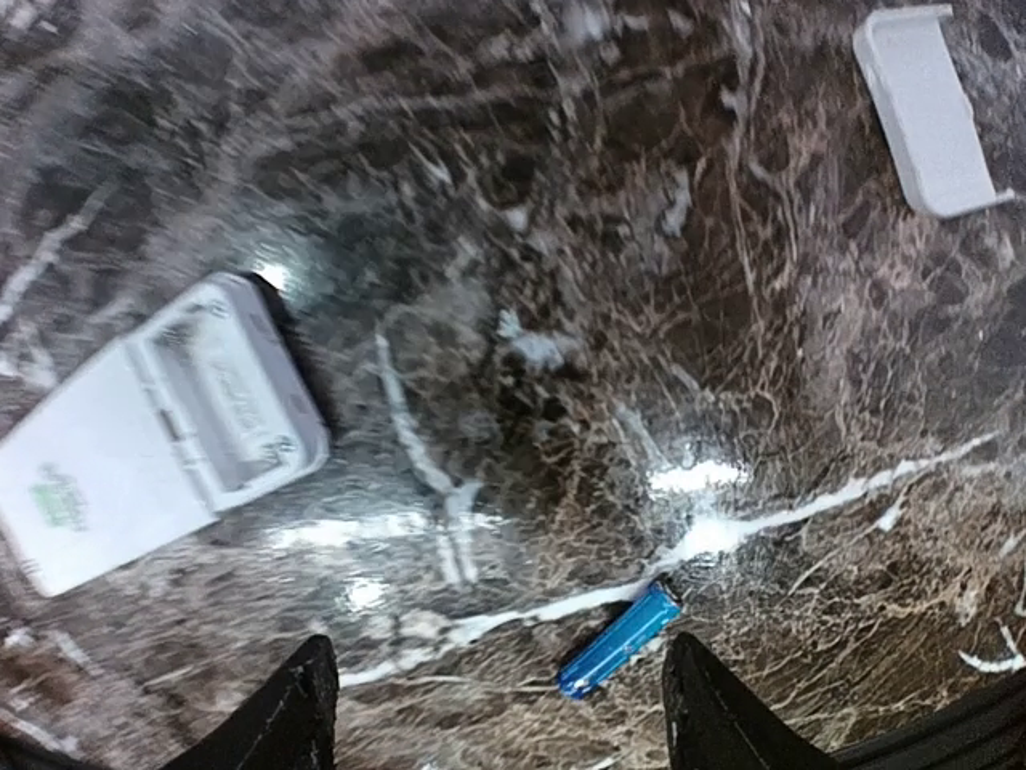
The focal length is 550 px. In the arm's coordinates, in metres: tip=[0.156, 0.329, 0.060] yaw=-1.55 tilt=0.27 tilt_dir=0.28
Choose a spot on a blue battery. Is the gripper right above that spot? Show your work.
Blue battery: pixel (658, 608)
Where the gripper would land: (513, 553)
Error right in the picture ≈ 0.039 m
Error up in the picture ≈ -0.014 m
Picture right, in the arm's axes = (cos(yaw), sin(yaw)) = (cos(-1.55), sin(-1.55)) = (0.021, -1.000)
Picture up, in the arm's axes = (-sin(yaw), cos(yaw)) = (1.000, 0.021)
Move = error right × picture right + error up × picture up = 0.039 × (0.021, -1.000) + (-0.014) × (1.000, 0.021) = (-0.013, -0.039) m
Goal = tip + move = (0.156, 0.329) + (-0.013, -0.039) = (0.143, 0.290) m
Length of the move = √((-0.013)² + (-0.039)²) = 0.041 m
Lined up (within 0.02 m)? 0.041 ≥ 0.02, so no
